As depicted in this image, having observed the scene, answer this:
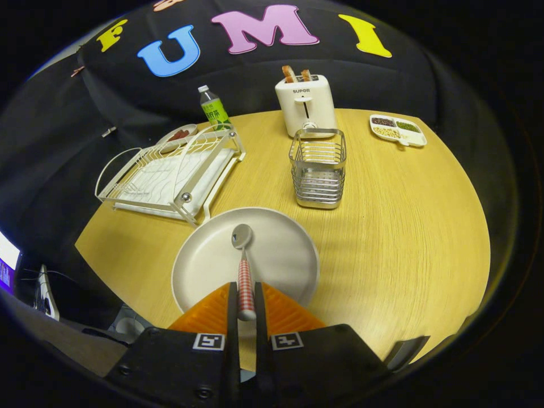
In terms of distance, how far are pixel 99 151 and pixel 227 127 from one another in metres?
0.872

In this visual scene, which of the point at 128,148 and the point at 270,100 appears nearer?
the point at 270,100

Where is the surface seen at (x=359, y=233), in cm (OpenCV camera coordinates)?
(12.4, 4.6, 23.7)

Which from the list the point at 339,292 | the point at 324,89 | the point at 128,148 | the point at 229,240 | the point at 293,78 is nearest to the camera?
the point at 339,292

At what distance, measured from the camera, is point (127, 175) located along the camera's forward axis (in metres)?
0.558

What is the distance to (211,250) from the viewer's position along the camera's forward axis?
9.98 inches

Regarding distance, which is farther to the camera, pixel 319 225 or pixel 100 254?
pixel 100 254

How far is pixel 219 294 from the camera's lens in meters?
0.113

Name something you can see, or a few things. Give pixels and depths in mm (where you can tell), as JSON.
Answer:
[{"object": "green bottle", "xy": [215, 110], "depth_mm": 461}, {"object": "spoon", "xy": [243, 266]}, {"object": "white toaster", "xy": [305, 105], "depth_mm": 338}, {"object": "round cream plate", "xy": [277, 255], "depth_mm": 234}, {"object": "divided snack tray", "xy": [398, 130]}, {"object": "white wire dish rack", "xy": [172, 175]}]

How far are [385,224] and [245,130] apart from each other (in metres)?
0.505

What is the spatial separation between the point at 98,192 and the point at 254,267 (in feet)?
3.637

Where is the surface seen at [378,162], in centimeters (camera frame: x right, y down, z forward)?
(22.0, -9.8, 32.6)

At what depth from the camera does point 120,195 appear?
461mm

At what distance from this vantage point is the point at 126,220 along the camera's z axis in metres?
0.389

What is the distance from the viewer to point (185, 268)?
0.757 feet

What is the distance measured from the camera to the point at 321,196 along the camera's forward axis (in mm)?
260

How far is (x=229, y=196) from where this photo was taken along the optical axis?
34.7 centimetres

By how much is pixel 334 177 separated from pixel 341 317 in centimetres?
20.1
